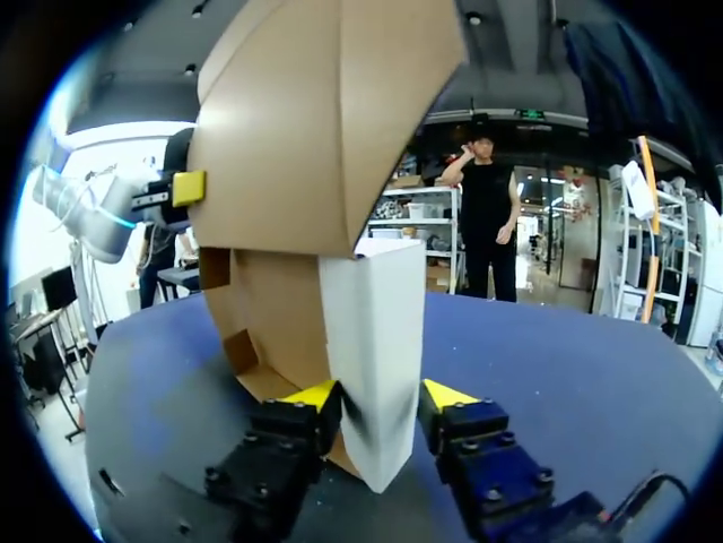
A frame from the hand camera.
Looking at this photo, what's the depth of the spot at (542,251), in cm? ~392.7 cm
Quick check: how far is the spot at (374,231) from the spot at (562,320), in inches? ~106.5 in
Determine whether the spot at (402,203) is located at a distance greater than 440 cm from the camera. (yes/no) no
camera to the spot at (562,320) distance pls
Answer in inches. ~14.0 in
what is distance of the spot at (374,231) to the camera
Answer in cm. ~290.9 cm
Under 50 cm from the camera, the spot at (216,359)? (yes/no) yes
